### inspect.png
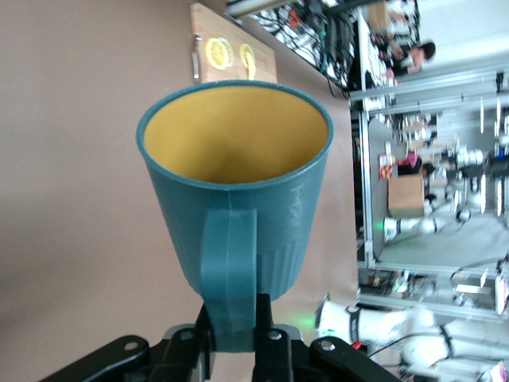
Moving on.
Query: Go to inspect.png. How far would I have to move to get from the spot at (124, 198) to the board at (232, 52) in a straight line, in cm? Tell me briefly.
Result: Just about 41.3 cm.
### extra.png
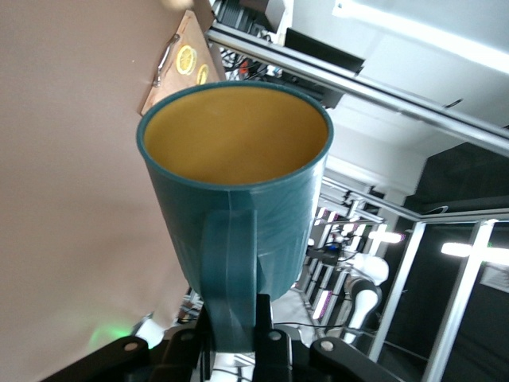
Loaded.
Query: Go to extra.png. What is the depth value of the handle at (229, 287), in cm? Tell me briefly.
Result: Maybe 9.9 cm.
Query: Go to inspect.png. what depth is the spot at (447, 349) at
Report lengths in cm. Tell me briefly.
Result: Depth: 99.0 cm.
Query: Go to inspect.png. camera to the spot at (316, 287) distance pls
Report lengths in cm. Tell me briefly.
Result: Approximately 116.7 cm.
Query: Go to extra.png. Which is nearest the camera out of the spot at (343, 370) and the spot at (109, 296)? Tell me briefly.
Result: It looks like the spot at (343, 370) is nearer.
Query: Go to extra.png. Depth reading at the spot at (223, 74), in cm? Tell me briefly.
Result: Depth: 98.0 cm.
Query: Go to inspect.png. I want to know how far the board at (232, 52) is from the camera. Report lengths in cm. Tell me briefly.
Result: About 67.2 cm.
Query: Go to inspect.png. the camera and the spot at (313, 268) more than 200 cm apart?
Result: no
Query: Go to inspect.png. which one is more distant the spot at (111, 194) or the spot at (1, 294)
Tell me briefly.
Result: I think the spot at (111, 194).
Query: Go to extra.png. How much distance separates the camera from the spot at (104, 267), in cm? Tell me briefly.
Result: The spot at (104, 267) sits about 71.5 cm away.
